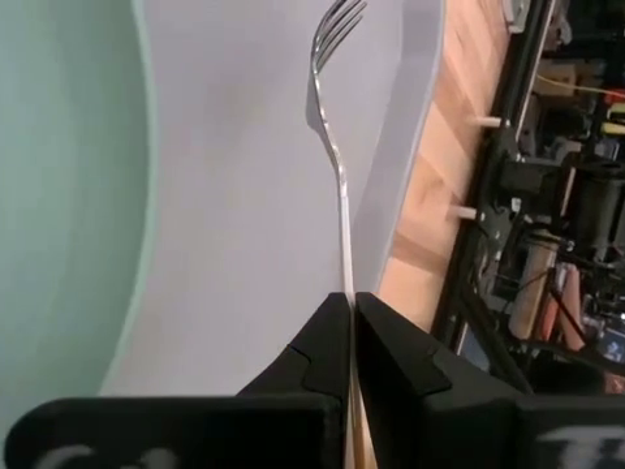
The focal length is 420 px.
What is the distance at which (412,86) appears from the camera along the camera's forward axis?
0.277 metres

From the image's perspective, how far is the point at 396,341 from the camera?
76 millimetres

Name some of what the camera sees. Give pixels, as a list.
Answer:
- fork (343, 201)

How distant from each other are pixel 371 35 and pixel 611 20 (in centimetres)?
462.3

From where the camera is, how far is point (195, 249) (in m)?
0.170

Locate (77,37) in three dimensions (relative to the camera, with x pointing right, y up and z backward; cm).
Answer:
(-5.6, 4.7, -9.9)

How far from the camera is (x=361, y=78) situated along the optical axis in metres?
0.243

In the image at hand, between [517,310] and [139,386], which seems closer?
[139,386]

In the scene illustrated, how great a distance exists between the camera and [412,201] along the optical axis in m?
0.351

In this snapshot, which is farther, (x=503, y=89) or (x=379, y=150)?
(x=503, y=89)

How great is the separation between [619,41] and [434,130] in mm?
4312

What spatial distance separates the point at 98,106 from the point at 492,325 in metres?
0.455

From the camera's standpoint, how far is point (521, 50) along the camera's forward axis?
1.635 feet

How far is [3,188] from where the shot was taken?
0.103 meters

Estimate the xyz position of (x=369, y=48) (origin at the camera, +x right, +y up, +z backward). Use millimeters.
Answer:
(33, 107, -242)

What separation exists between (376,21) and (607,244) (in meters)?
0.341

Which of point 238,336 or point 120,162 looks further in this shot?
point 238,336

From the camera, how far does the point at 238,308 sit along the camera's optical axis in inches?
7.83
